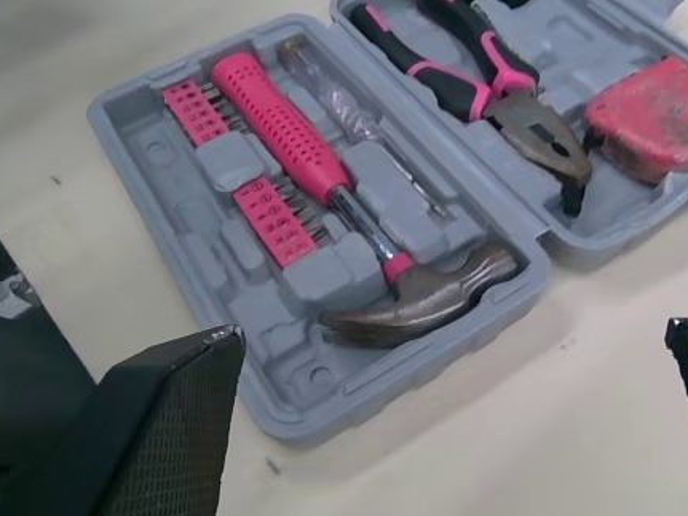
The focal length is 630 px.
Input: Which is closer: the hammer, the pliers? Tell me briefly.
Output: I'd say the hammer.
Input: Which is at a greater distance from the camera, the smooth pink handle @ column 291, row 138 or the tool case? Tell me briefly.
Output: The smooth pink handle.
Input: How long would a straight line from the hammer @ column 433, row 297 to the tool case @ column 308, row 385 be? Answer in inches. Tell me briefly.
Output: I'd say 2 inches.
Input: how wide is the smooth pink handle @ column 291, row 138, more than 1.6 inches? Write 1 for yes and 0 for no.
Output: 0
